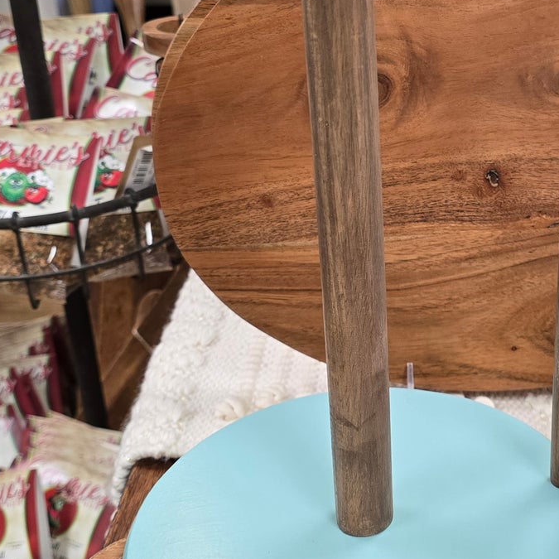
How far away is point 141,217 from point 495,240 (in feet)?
1.16

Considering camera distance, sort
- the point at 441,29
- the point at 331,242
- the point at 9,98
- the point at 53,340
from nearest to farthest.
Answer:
the point at 331,242
the point at 441,29
the point at 9,98
the point at 53,340

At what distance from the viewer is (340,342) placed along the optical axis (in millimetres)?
403

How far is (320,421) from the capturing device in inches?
21.1

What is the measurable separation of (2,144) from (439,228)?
421 millimetres

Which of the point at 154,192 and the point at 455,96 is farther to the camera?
the point at 154,192

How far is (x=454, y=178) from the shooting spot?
57 centimetres

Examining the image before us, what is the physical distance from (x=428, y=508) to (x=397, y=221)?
171 mm

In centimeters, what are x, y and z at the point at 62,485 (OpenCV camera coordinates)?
(-19, 18, 98)

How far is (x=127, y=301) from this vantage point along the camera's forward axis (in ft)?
3.69

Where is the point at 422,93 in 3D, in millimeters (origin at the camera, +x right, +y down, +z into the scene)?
(77, -101, 555)

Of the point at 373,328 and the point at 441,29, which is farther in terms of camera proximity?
the point at 441,29

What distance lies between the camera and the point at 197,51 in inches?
21.5

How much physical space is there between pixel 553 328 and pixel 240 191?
0.66 feet

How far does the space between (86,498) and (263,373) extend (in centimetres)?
35

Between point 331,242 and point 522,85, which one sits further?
point 522,85

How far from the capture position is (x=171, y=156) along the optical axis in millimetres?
569

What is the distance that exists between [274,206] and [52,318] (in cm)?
71

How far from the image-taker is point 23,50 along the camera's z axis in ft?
2.91

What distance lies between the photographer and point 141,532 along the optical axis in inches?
18.7

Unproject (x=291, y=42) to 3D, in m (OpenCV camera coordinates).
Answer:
(0.01, -0.12, 0.54)

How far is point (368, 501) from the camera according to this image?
44 centimetres

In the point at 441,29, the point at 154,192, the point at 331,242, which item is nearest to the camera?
the point at 331,242
